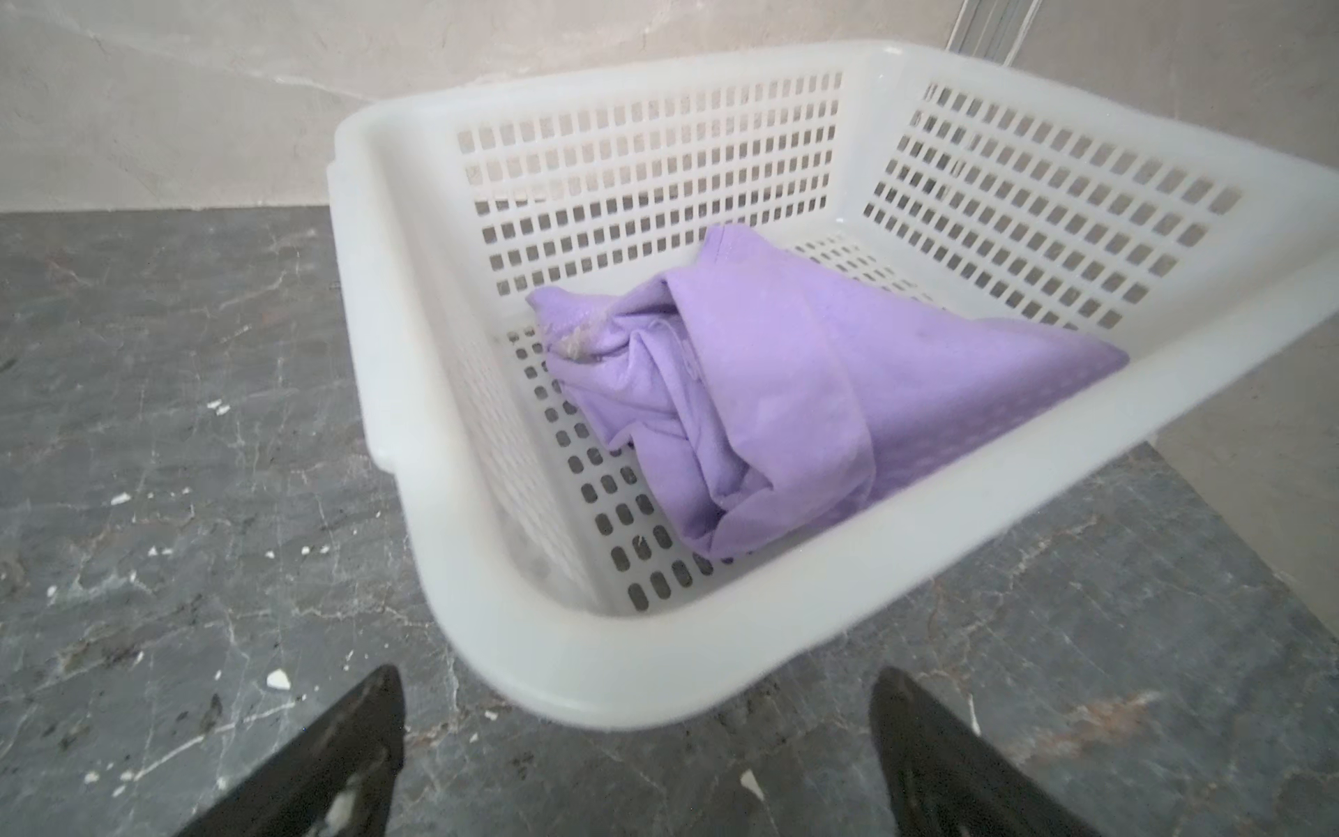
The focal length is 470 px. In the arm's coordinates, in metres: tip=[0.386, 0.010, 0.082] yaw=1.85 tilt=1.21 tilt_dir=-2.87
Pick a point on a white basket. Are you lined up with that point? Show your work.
White basket: at (377, 326)
Where the gripper would land if lowered vertically: (635, 687)
Offset right in the picture ~ -0.065 m
Offset up in the picture ~ 0.071 m
Picture right, in the arm's axes = (cos(yaw), sin(yaw)) = (cos(1.85), sin(1.85)) = (-0.276, 0.961)
Picture up, in the arm's axes = (-sin(yaw), cos(yaw)) = (-0.961, -0.276)
Move = offset right * picture right + offset up * picture up = -0.065 * (-0.276, 0.961) + 0.071 * (-0.961, -0.276) = (-0.050, -0.082) m
New position = tip + move = (0.386, 0.010) + (-0.050, -0.082) = (0.336, -0.072) m
Distance to move = sqrt((-0.050)**2 + (-0.082)**2) = 0.096 m
Lined up (within 0.02 m)? 0.096 >= 0.02, so no
